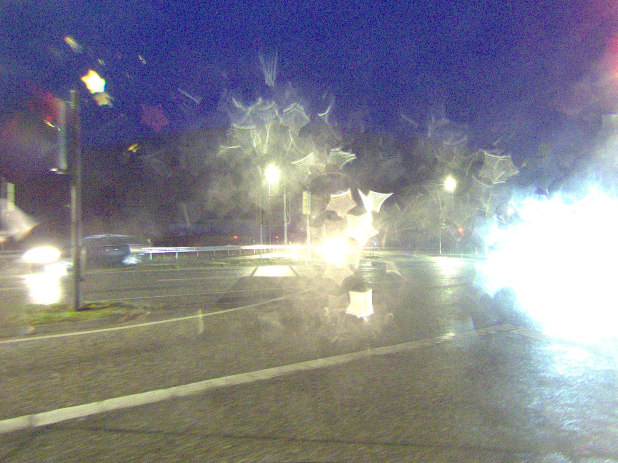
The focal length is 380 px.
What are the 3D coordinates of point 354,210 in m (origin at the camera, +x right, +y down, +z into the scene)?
(3.09, -1.38, 25.74)

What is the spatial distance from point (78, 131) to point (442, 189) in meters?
32.6

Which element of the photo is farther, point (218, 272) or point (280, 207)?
point (280, 207)

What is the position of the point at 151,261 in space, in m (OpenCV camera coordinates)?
(-6.38, 1.19, 15.49)

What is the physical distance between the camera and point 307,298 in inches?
329

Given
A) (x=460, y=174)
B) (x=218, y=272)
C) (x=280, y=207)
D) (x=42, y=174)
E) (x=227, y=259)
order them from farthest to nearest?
1. (x=460, y=174)
2. (x=280, y=207)
3. (x=227, y=259)
4. (x=218, y=272)
5. (x=42, y=174)

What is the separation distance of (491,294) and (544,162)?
51.7 ft

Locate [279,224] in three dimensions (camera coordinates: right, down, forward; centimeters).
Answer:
(-153, -35, 2011)

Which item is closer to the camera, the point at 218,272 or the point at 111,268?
the point at 218,272

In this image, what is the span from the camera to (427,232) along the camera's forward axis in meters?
35.3

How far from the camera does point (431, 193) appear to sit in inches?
1378

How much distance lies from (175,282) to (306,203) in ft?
32.7

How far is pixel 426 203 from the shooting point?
3531cm

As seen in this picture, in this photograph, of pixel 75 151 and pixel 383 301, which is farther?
pixel 383 301

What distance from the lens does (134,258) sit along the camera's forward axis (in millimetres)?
17335

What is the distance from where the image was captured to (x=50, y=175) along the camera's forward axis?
21.0 feet

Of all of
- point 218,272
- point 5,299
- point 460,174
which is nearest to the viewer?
point 5,299

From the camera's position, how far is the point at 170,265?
14932 millimetres

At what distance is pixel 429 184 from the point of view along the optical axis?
3505cm

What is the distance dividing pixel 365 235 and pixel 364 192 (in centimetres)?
286

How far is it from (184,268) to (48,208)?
1430 cm

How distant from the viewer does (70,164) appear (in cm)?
649

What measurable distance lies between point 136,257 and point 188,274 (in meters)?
6.75
